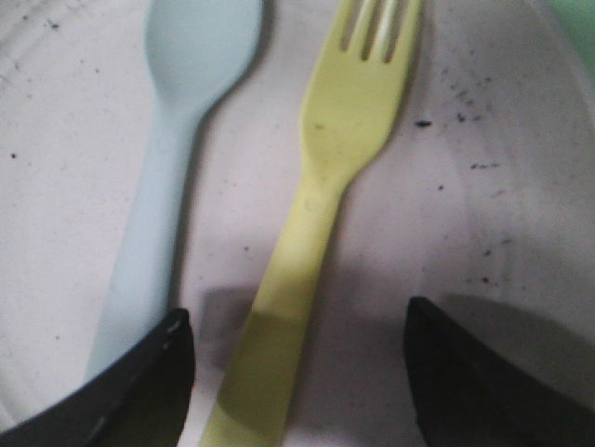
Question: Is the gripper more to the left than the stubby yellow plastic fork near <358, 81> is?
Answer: yes

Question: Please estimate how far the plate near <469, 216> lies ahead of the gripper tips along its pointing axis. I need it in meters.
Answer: About 0.015 meters.

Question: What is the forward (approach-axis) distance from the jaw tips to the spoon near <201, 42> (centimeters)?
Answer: About 3.2 centimeters, forward only.

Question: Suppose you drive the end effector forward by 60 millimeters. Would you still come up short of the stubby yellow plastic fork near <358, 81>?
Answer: no

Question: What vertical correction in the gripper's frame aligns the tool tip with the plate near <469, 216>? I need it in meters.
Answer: It's 0.028 meters up in the gripper's frame.

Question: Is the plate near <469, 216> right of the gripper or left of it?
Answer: Right, judging by the image.

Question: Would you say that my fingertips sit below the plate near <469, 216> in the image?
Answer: Yes.

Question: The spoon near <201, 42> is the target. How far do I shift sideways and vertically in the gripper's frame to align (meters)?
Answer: Go 0.028 meters left and 0.070 meters up.

